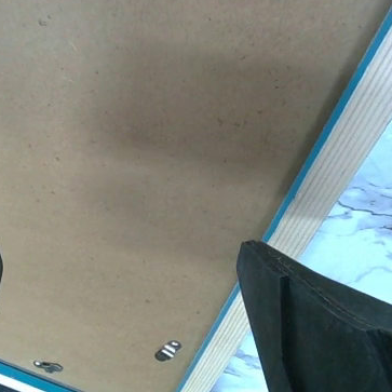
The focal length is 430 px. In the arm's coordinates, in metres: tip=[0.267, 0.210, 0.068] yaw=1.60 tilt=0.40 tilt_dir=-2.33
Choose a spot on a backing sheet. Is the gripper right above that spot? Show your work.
Backing sheet: at (90, 96)
Where the gripper would land: (155, 175)
Gap right in the picture: about -0.028 m
Gap up in the picture: about 0.034 m
Picture right, in the arm's axes = (cos(yaw), sin(yaw)) = (cos(1.60), sin(1.60)) = (-0.029, 1.000)
Picture up, in the arm's axes = (-sin(yaw), cos(yaw)) = (-1.000, -0.029)
Move = gap right * picture right + gap up * picture up = -0.028 * (-0.029, 1.000) + 0.034 * (-1.000, -0.029) = (-0.033, -0.029) m
Target = tip + move = (0.267, 0.210) + (-0.033, -0.029) = (0.234, 0.181) m
Length of the move = sqrt((-0.033)^2 + (-0.029)^2) = 0.044 m
Lined up (within 0.02 m)? 0.044 >= 0.02, so no
